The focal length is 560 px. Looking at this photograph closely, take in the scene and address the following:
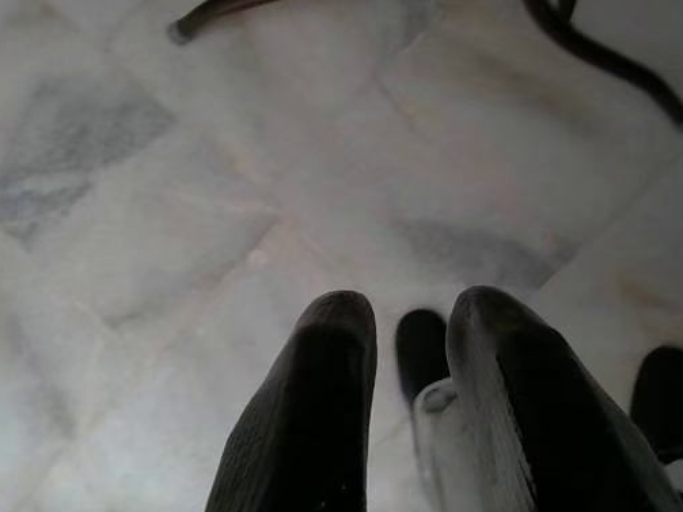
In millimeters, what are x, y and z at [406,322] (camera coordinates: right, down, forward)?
(77, 79, 654)

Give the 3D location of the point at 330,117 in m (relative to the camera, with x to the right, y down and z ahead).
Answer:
(-0.013, -0.169, 0.690)

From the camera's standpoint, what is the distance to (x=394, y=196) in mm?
675

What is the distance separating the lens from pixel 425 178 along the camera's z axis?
0.675 metres

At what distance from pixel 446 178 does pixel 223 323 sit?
32.2 centimetres

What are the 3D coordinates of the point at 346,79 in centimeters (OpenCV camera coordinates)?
(0.7, -21.7, 69.3)

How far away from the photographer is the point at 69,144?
0.722 m

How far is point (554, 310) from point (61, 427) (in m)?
0.612

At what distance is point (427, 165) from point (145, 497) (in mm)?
524

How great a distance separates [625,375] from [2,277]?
0.770 m

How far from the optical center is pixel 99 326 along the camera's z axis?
694mm

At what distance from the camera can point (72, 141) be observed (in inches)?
28.42

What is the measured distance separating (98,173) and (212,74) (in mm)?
189

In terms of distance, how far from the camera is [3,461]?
68.8cm

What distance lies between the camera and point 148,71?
72.1 cm

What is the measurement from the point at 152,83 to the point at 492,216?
0.454m

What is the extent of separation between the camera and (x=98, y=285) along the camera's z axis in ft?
2.293

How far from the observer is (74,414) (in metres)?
0.687
